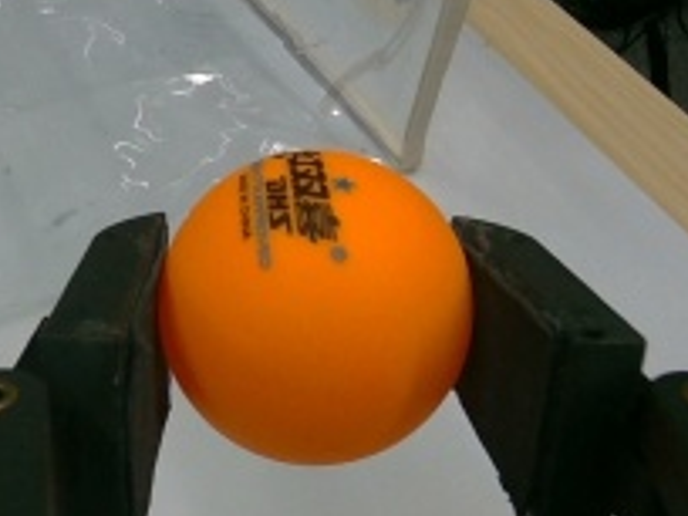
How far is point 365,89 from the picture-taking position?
374mm

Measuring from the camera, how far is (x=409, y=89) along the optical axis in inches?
12.85

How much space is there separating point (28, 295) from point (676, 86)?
153.5 centimetres

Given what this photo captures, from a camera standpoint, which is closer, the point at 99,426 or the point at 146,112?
the point at 99,426

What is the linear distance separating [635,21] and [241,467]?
1616 mm

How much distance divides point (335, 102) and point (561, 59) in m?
0.17

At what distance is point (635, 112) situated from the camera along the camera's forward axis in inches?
17.57

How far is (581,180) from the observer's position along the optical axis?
37.2cm

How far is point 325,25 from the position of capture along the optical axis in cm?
40.1

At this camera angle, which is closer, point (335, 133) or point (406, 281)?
point (406, 281)

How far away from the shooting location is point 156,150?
0.33 meters

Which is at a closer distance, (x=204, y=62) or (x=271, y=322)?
(x=271, y=322)

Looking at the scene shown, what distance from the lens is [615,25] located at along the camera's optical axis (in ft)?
5.29

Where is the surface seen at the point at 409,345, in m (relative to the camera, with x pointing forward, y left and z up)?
(0.070, -0.006, -0.008)

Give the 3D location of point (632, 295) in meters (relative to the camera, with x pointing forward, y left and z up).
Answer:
(0.336, -0.123, -0.016)

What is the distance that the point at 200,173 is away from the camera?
1.070ft

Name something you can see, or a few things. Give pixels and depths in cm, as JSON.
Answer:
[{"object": "orange ball", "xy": [311, 305], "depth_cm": 6.7}]

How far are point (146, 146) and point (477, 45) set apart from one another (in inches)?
7.91
